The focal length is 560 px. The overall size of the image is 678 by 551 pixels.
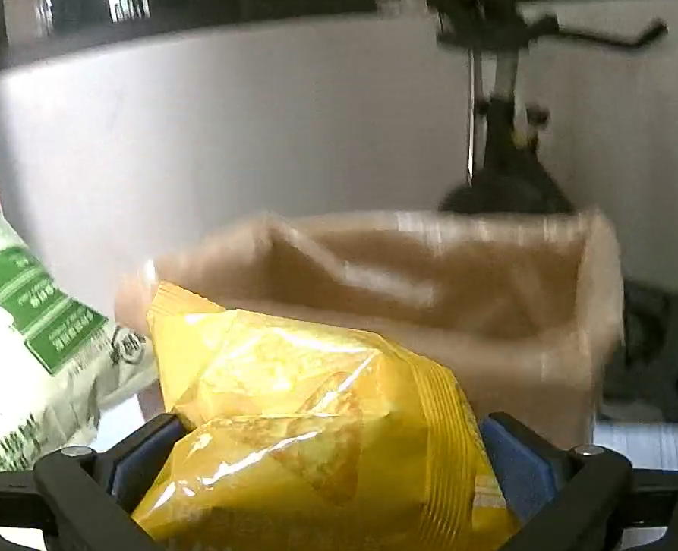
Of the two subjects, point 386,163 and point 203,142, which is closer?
point 203,142

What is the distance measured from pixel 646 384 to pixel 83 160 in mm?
1292

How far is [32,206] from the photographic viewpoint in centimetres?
114.4

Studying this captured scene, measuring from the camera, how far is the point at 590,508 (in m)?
0.072

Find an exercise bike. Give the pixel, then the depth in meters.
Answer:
[509,131], 1.197 meters

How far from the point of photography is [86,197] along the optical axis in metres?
1.200

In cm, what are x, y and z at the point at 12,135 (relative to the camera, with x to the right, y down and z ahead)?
(-72.1, -31.3, 108.5)

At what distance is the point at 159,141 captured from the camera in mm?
1251

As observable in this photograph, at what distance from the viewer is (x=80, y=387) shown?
0.216 meters

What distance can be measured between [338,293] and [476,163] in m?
1.261

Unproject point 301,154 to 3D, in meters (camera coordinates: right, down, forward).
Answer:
(-0.093, -0.307, 1.419)

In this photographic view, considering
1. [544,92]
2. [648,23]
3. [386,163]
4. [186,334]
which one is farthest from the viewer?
[386,163]

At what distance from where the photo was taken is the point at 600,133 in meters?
1.259

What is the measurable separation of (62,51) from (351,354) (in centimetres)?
133.0

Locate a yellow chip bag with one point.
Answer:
(327, 412)

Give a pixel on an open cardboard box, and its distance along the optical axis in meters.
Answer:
(456,275), 0.437 meters

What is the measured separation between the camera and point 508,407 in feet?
0.769

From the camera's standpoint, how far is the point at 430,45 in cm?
151.1

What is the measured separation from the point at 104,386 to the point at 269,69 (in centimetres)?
124.0

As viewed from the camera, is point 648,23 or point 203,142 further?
point 203,142
